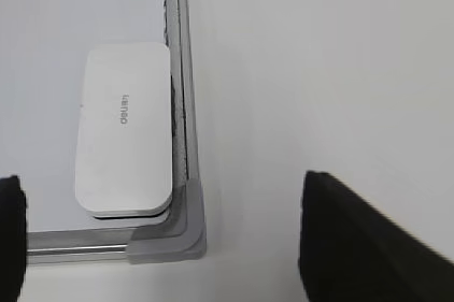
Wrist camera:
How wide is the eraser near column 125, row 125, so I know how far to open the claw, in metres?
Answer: About 0.061 metres, judging by the image.
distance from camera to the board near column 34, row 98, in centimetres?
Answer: 39.8 centimetres or so.
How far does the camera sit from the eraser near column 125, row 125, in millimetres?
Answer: The depth is 351 millimetres.
